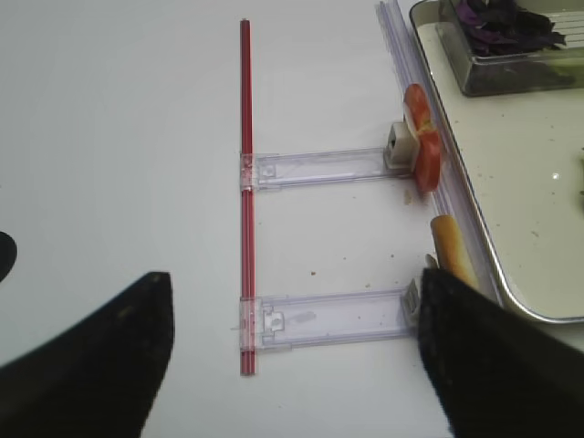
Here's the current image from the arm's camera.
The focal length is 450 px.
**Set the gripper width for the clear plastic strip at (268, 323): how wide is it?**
35 mm

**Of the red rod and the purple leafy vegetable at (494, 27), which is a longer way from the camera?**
the purple leafy vegetable

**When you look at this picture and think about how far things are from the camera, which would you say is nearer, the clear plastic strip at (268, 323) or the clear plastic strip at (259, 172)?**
the clear plastic strip at (268, 323)

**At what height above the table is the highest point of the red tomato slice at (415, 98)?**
64 mm

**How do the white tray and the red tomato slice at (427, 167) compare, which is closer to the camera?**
the red tomato slice

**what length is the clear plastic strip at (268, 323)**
122 mm

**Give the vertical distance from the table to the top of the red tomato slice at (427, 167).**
60 mm

